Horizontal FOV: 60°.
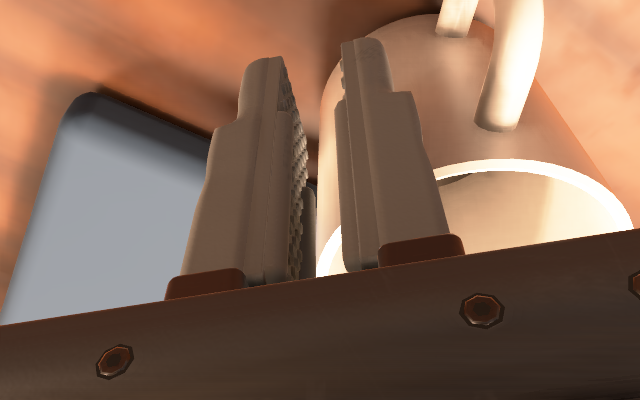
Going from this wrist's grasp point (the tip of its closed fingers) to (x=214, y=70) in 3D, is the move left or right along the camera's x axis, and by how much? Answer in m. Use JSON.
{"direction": "left", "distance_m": 0.042}

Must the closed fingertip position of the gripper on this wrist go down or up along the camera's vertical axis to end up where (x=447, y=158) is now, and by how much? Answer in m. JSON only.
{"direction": "down", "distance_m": 0.018}

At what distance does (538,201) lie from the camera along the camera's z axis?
20.7 cm

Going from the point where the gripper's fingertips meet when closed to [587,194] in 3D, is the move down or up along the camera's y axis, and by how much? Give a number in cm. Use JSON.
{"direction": "down", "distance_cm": 2.7}

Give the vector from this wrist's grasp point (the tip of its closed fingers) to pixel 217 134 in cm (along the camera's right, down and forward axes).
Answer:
(-2.3, 1.4, -3.2)

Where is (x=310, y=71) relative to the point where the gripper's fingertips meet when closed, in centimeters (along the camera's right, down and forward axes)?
(-0.4, -2.3, 7.1)

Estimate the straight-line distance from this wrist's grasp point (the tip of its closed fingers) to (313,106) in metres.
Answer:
0.082

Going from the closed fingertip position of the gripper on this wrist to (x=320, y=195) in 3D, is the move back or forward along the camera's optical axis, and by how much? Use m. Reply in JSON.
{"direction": "forward", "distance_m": 0.024}

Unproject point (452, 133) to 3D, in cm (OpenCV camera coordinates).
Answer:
(3.4, -1.7, 14.2)

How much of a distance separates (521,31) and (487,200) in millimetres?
116

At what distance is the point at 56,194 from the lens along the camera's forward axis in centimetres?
22.4

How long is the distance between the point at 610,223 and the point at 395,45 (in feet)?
0.287

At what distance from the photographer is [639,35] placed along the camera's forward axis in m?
0.213

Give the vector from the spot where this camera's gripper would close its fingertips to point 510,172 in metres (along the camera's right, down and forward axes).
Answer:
(0.077, 0.017, 0.078)

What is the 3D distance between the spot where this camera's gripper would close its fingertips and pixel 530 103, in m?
0.060

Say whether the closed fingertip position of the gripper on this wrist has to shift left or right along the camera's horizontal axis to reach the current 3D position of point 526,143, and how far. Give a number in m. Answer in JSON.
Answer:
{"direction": "right", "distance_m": 0.050}

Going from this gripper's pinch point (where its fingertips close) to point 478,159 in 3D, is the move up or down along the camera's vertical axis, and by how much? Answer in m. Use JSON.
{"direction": "down", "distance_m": 0.019}

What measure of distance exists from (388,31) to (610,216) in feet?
0.320

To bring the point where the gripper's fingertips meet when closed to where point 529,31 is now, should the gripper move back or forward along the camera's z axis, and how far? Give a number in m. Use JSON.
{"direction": "back", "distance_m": 0.025}

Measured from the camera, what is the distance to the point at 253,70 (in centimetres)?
13.8
